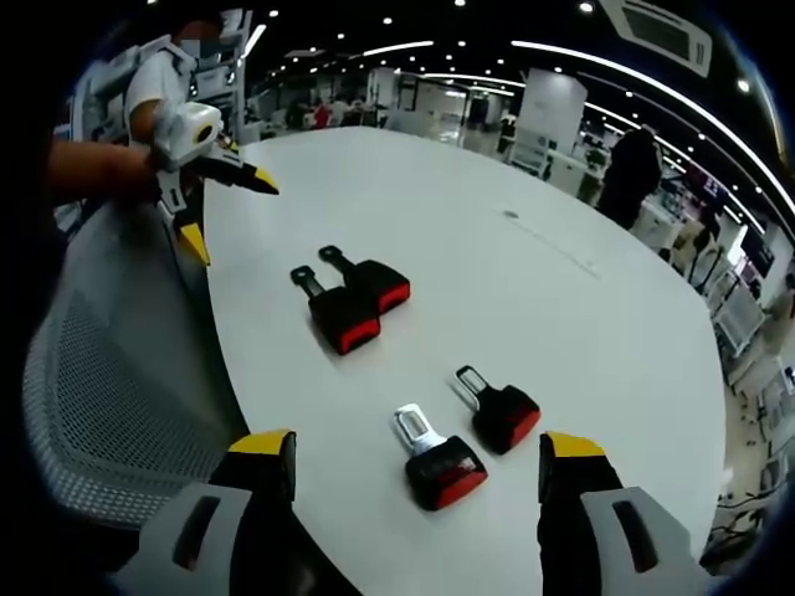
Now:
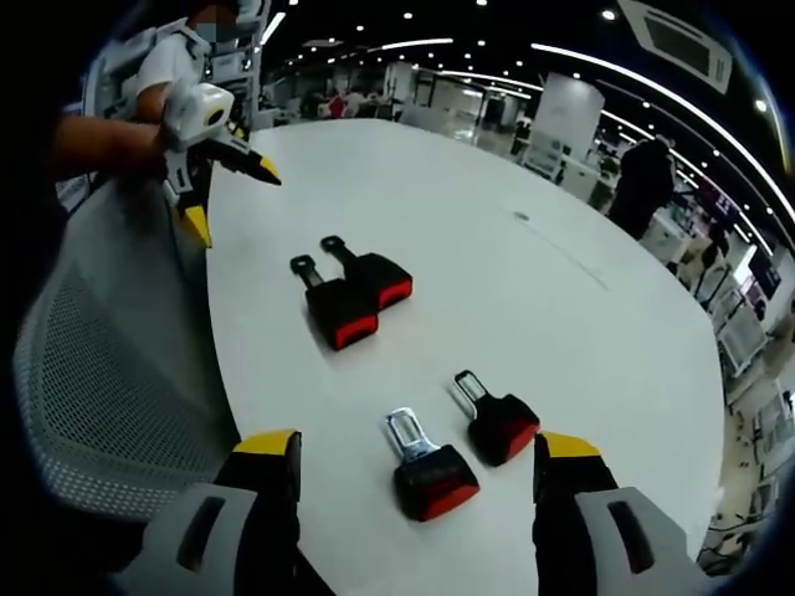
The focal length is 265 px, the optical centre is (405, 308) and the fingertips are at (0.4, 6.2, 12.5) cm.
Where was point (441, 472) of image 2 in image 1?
[450, 463]
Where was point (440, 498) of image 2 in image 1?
[450, 487]
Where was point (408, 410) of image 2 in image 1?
[414, 406]
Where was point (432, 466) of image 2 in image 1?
[442, 457]
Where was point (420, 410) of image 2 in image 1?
[426, 405]
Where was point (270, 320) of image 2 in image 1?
[275, 331]
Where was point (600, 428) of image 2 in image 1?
[601, 415]
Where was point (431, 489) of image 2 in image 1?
[442, 479]
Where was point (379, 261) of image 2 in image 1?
[376, 267]
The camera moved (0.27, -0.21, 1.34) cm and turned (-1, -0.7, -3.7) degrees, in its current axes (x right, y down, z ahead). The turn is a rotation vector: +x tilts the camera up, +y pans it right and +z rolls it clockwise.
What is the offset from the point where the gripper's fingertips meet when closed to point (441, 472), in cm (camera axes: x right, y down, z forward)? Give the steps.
Match in image 1: (450, 463)
Lens distortion: too large to triangulate
Depth ≈ 15.3 cm
Right of the camera ≈ 2.5 cm
Down from the camera ≈ 11.1 cm
From the fingertips = (right, down, depth) − fingertips = (2.5, 11.1, 15.3) − (0.4, 6.2, 12.5) = (2.1, 4.9, 2.8) cm
Between the fingers? no
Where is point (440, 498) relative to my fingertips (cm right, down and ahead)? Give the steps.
Match in image 1: (450, 487)
Lens distortion: too large to triangulate
Depth ≈ 14.1 cm
Right of the camera ≈ 2.3 cm
Down from the camera ≈ 12.6 cm
From the fingertips = (right, down, depth) − fingertips = (2.3, 12.6, 14.1) − (0.4, 6.2, 12.5) = (1.9, 6.4, 1.6) cm
Between the fingers? no
